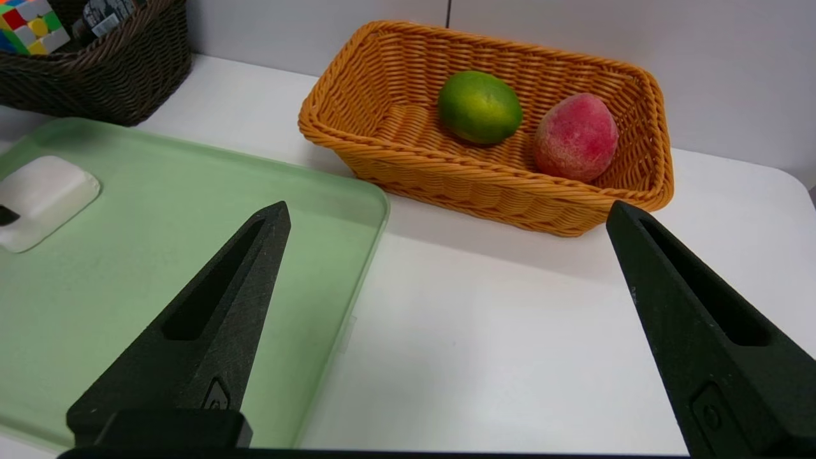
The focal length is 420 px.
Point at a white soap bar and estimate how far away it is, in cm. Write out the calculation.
Position in the image: (49, 189)
Endpoints: (16, 171), (59, 226)
Span in the image = √((59 − 16)² + (226 − 171)²) = 70 px
Physical span ≈ 6.3 cm
Depth = focal length × physical span ÷ span in the image = 420 × 6.3 ÷ 70 = 37.8 cm
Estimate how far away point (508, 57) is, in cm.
41.4
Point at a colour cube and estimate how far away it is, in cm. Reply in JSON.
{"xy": [32, 30], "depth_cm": 47.3}
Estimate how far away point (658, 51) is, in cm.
38.5
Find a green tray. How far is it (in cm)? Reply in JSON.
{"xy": [89, 285], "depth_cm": 32.5}
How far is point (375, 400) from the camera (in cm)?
28.3
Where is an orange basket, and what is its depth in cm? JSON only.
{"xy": [366, 116], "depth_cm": 42.3}
